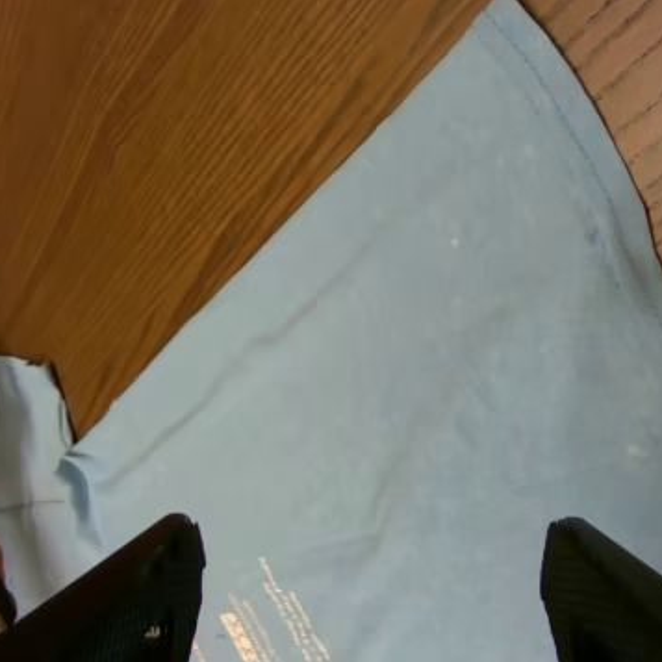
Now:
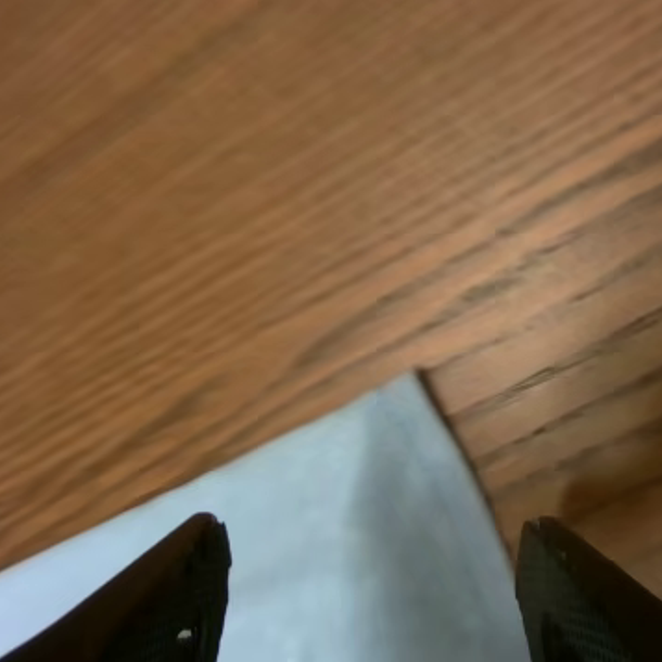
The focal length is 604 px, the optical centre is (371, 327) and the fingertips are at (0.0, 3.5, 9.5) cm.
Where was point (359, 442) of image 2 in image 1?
[480, 68]
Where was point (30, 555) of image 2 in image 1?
[275, 231]
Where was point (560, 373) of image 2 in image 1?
out of view
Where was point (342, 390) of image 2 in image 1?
[462, 32]
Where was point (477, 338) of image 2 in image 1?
out of view
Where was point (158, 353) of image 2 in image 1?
[331, 56]
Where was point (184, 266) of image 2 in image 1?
out of view
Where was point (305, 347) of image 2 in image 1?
[431, 8]
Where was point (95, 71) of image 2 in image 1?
out of view
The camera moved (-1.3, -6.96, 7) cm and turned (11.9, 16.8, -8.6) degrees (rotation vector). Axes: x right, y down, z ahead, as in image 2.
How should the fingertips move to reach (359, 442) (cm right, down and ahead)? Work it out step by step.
Match in image 1: (480, 68)
Lens distortion: small
With the camera's turn undone = (480, 68) rotated by (-11.9, -16.8, 8.6) degrees = (326, 214)
Shift in y = 214 − 442 = -228 px
Pixels from centre = 214 − 327 = -113 px
Depth = (focal length × move down − pixels from centre × move ahead) ÷ shift = (604 × (-6.96) − (-113) × 7) ÷ (-228) = (-4203.84 − (-791)) ÷ (-228) = -3412.84 ÷ (-228) = 15.0 cm
Right of the camera = (x − centre x) × depth ÷ focal length = (359 − 371) × 15.0 ÷ 604 = -0.3 cm
Down from the camera = (y − centre y) × depth ÷ focal length = (442 − 327) × 15.0 ÷ 604 = 2.9 cm
Offset = (right, down, depth) − fingertips = (-0.3, 2.9, 15.0) − (0.0, 3.5, 9.5) = (-0.3, -0.6, 5.5) cm
Would the fingertips close on that exact spot? no
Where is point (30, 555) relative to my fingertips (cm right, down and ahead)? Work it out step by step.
Match in image 1: (275, 231)
Lens distortion: small
With the camera's turn undone = (275, 231) rotated by (-11.9, -16.8, 8.6) degrees = (89, 326)
Shift in y = 326 − 555 = -229 px
Pixels from centre = 326 − 327 = -1 px
Depth = (focal length × move down − pixels from centre × move ahead) ÷ shift = (604 × (-6.96) − (-1) × 7) ÷ (-229) = (-4203.84 − (-7)) ÷ (-229) = -4196.84 ÷ (-229) = 18.3 cm
Right of the camera ≈ -10.5 cm
Down from the camera ≈ 7.0 cm
Offset = (right, down, depth) − fingertips = (-10.5, 7.0, 18.3) − (0.0, 3.5, 9.5) = (-10.5, 3.5, 8.8) cm
Would the fingertips close on that exact spot? no
